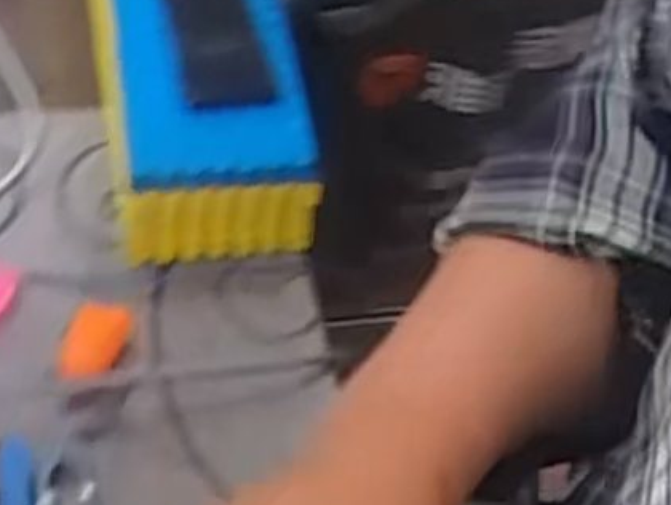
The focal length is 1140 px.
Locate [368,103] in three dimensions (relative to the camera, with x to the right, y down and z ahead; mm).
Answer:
(23, -113, 866)

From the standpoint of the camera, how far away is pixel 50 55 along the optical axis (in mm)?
626

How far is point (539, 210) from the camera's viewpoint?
1.310ft

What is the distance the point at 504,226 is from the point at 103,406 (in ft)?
0.54

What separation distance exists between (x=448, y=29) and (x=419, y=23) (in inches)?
1.19

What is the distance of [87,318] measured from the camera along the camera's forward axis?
0.45m

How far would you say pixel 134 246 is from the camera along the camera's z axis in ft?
1.58

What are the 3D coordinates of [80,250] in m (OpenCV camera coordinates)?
(-0.113, -0.001, 0.495)

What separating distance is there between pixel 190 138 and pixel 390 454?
192 mm

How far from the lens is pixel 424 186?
38.00 inches

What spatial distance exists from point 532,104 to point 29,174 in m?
0.54

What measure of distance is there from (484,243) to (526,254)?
0.02m

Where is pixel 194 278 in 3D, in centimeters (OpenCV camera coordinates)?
(-6.0, 1.1, 48.1)

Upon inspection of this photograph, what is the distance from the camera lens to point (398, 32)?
0.87 metres

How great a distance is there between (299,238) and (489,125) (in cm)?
48.8

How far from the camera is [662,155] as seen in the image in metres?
0.40

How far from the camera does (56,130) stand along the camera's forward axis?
1.777 ft

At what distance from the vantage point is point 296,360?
454 millimetres
